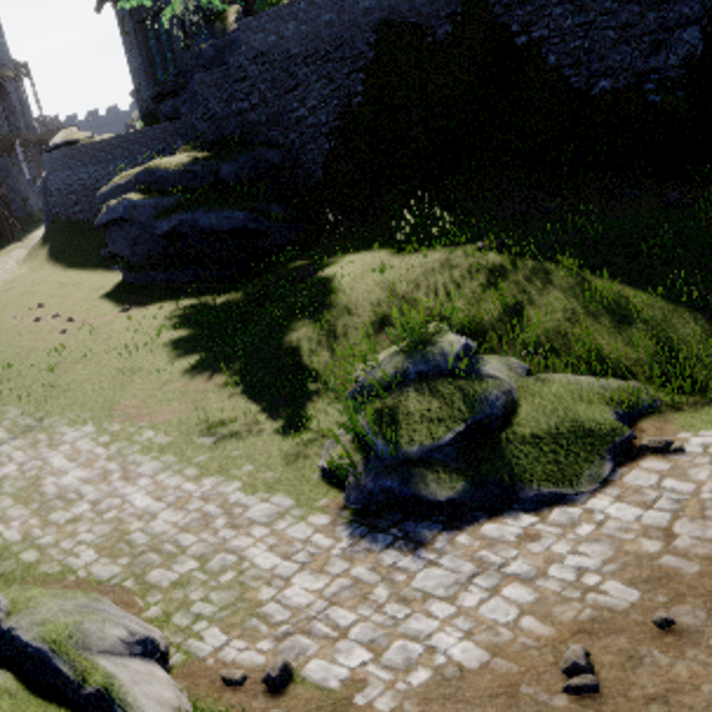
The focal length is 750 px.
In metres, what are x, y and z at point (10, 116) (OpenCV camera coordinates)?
(-28.11, -19.27, 59.92)

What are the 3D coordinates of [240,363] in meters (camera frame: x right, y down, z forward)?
(-2.41, 0.18, 15.31)

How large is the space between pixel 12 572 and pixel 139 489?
2377 mm

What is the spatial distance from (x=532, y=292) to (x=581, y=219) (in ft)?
6.94

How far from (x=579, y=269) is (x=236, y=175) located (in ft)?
47.8

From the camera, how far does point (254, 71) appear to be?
26.1m

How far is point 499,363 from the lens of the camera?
1142 centimetres

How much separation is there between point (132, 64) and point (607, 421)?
3480 centimetres

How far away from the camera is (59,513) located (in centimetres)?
1046

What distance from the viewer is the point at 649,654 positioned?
21.3 feet

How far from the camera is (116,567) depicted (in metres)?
8.82

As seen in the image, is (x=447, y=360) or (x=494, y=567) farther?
(x=447, y=360)

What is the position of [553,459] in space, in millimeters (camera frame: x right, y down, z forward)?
(2260, 1276, 9314)

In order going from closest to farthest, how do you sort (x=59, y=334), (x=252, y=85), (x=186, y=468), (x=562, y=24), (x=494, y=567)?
(x=494, y=567)
(x=186, y=468)
(x=562, y=24)
(x=59, y=334)
(x=252, y=85)

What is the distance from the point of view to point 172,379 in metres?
15.5

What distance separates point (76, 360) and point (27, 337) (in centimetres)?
468

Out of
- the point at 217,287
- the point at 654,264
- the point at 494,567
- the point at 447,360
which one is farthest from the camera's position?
the point at 217,287

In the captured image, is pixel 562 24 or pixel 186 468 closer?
pixel 186 468

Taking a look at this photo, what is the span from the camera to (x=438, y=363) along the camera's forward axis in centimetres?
1048

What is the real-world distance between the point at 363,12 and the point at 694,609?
19.9 m

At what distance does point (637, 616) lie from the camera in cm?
695

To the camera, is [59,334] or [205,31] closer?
[59,334]

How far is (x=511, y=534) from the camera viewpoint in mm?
8418
